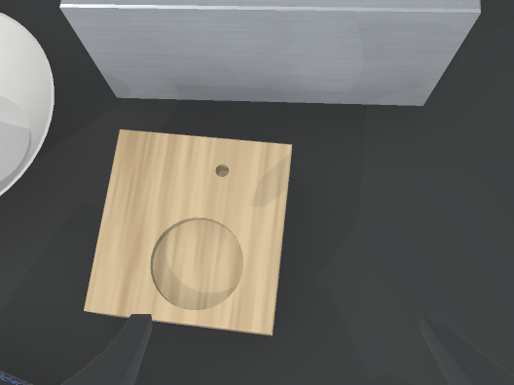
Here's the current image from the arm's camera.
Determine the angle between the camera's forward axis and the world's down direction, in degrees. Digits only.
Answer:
18
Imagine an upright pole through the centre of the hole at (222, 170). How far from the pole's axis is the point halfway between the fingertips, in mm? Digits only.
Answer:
66
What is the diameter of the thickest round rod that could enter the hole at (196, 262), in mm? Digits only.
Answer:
36
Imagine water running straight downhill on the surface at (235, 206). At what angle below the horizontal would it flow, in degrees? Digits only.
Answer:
0
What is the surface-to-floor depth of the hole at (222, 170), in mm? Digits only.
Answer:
7
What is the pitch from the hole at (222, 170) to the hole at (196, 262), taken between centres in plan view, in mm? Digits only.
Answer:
39
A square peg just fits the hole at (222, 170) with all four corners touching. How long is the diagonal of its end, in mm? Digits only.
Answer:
5
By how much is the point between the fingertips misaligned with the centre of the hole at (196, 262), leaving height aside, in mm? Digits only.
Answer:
41
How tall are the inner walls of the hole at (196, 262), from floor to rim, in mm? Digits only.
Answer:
4
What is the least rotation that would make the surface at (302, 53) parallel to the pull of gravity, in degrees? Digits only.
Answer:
0
